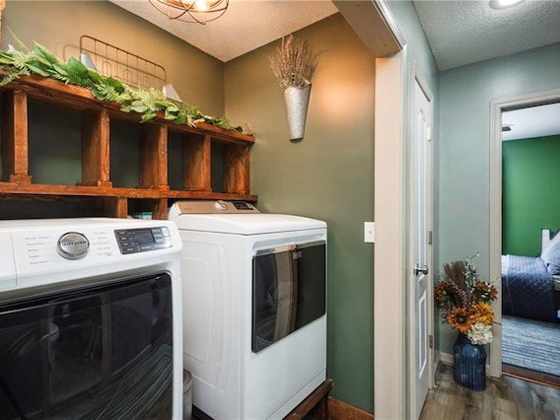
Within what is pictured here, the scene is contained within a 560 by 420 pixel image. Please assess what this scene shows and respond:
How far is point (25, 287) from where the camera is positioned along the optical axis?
67 centimetres

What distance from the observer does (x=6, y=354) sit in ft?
2.11

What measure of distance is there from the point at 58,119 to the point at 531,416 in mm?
3261

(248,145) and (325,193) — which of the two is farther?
(248,145)

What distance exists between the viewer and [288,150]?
2125 mm

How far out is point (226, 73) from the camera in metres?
2.55

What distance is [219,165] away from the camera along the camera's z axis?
239cm

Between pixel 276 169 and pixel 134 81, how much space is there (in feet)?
3.55

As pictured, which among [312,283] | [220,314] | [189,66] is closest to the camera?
[220,314]

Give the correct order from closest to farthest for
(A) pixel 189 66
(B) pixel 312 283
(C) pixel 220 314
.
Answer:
(C) pixel 220 314 → (B) pixel 312 283 → (A) pixel 189 66

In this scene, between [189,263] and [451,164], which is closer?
[189,263]

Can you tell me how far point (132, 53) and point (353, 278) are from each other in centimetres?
197

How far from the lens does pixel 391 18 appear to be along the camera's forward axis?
1348 mm

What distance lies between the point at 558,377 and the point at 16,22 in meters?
4.13

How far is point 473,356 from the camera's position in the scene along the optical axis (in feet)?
7.41

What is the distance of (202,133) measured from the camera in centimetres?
193

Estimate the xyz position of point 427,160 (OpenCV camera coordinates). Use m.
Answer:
(1.06, -0.36, 2.24)

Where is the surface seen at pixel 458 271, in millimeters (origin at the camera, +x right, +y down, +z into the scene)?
(1383, 477, 2413)

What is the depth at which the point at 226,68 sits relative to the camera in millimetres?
2550

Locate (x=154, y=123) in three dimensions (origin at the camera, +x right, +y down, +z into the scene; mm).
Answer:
(-705, -483, 1713)

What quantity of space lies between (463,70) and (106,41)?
264 cm

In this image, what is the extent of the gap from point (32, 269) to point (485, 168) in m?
2.86

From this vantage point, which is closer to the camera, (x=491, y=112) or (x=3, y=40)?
(x=3, y=40)
